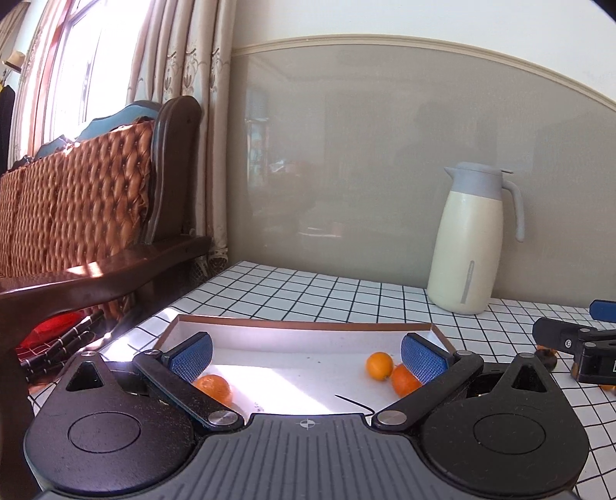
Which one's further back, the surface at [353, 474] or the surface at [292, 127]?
The surface at [292, 127].
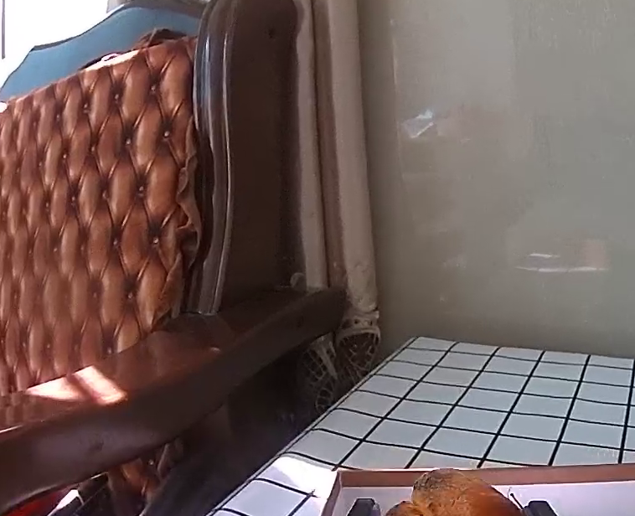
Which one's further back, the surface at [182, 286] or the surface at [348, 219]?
The surface at [348, 219].
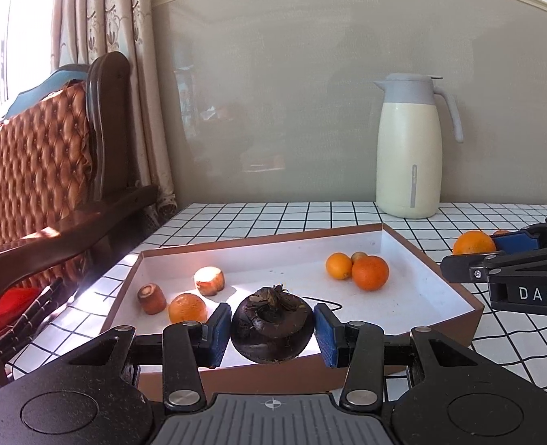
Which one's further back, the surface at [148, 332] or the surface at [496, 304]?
The surface at [148, 332].
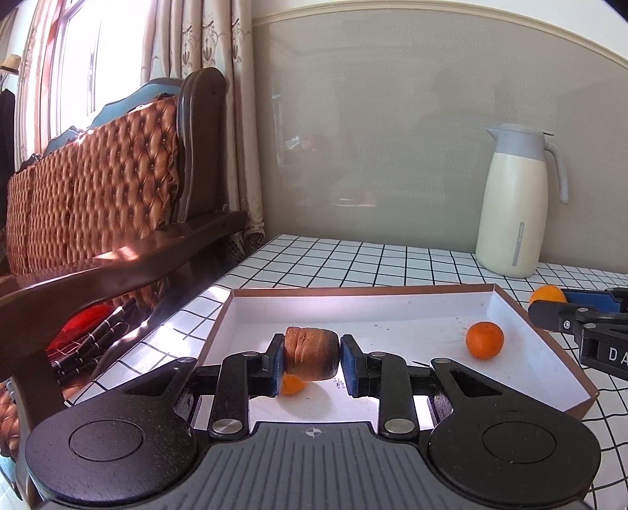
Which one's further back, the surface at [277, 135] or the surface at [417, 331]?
The surface at [277, 135].
